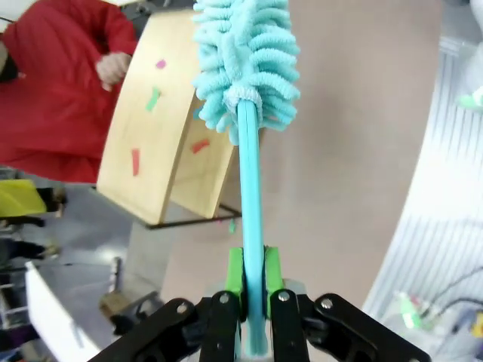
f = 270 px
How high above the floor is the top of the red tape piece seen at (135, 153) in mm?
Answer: It reaches 339 millimetres.
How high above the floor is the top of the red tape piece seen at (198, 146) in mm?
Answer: Its top is 161 millimetres up.
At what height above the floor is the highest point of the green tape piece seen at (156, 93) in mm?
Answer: Its top is 339 millimetres up.
